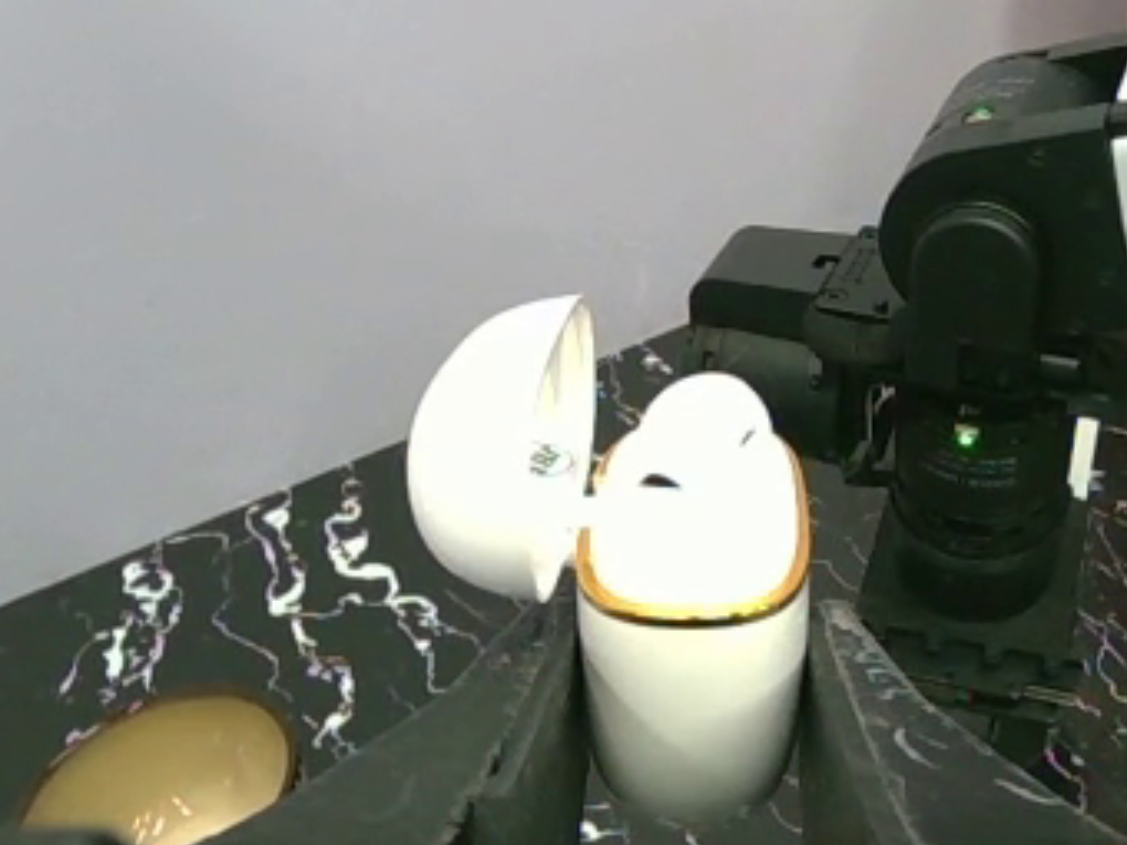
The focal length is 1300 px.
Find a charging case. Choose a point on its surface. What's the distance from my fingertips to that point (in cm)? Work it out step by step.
Where the fingertips would meet: at (690, 624), depth ≈ 14.9 cm
Charging case: at (684, 541), depth ≈ 11.9 cm
Forward = object depth - fingertip depth = 11.9 - 14.9 = -3.0 cm
Right of the fingertips ≈ 0.0 cm
Down from the fingertips ≈ -1.1 cm
Total distance = √(forward² + right² + down²) = √((-3.0)² + 0.0² + (-1.1)²) = 3.2 cm
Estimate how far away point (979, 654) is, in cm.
44.3
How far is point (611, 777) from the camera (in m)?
0.128
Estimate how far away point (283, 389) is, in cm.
72.4
